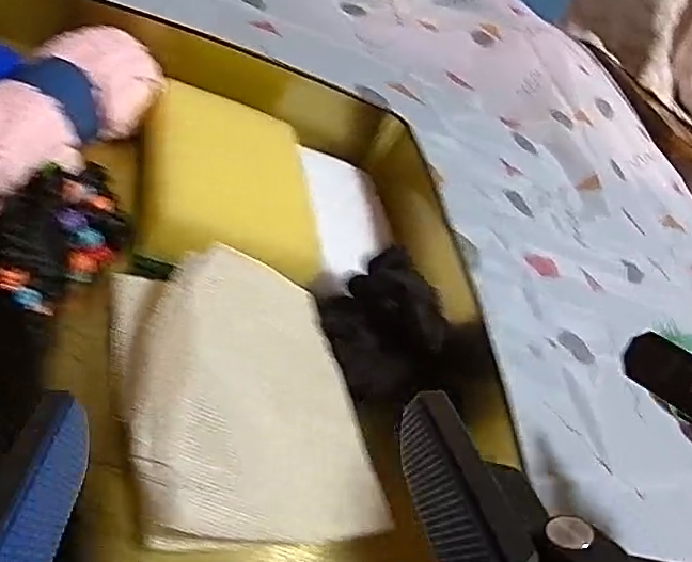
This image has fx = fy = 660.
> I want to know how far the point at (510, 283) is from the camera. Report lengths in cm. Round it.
41 cm.
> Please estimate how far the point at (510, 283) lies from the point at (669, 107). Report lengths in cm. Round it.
111 cm.
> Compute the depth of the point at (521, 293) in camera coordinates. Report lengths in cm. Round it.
41 cm.
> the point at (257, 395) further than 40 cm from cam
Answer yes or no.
No.
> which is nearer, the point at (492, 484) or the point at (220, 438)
The point at (492, 484).
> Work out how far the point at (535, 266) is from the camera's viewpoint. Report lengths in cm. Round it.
45 cm.
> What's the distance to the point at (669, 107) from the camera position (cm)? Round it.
127 cm.
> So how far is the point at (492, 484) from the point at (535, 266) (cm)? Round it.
38 cm.
